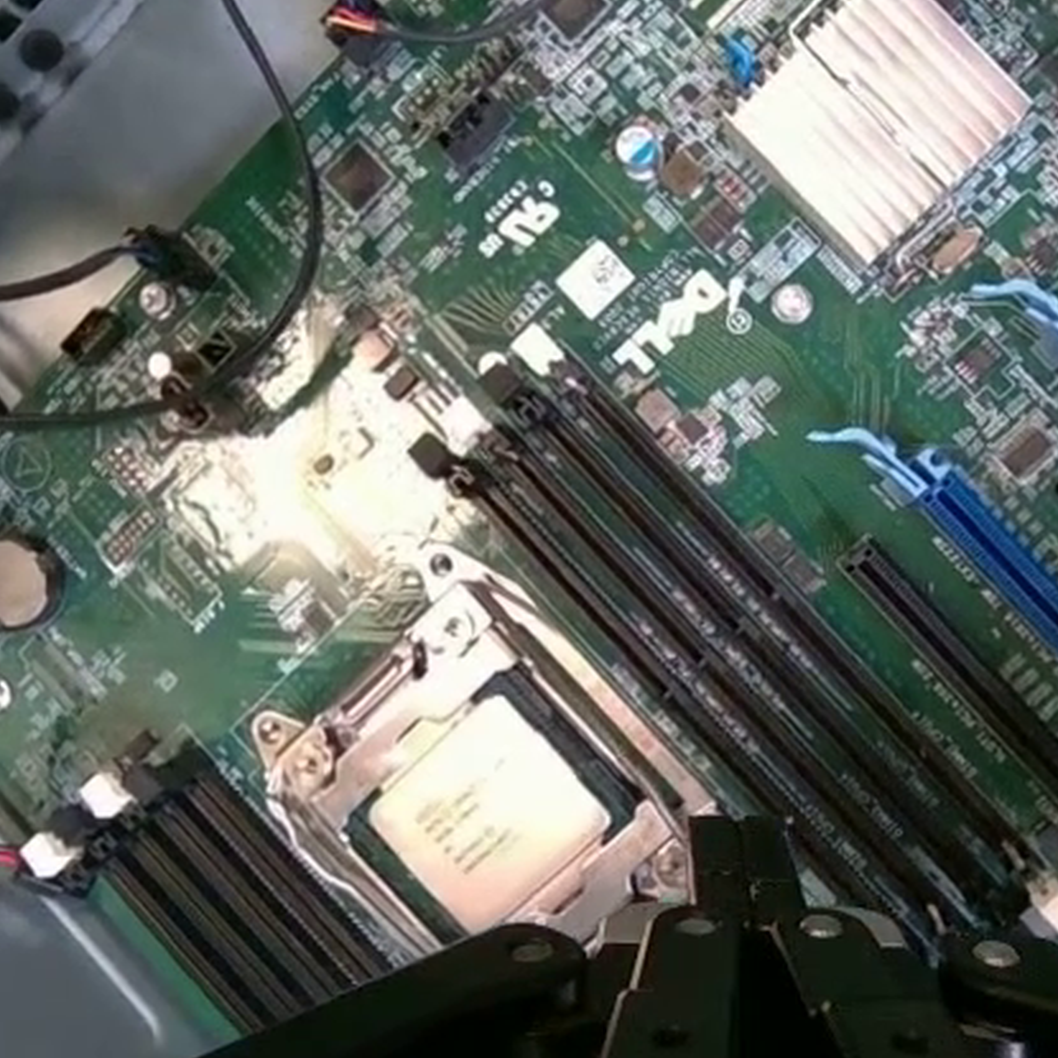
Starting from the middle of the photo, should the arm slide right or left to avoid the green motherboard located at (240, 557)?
Right
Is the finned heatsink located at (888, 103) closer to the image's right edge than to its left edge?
Yes
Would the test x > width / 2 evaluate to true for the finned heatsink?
Yes
